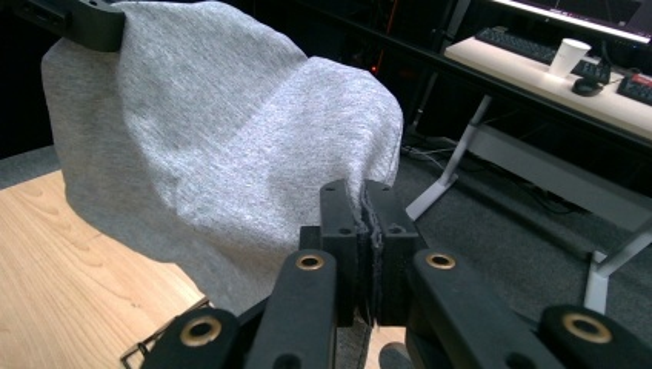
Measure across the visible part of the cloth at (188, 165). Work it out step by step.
Actual size ≈ 15.0 cm
Endpoints: (134, 248), (274, 33)
Apparent size = √((274 - 134)² + (248 - 33)²) = 257 px
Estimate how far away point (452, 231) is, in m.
1.468
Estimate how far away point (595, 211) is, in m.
1.328
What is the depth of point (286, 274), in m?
0.064
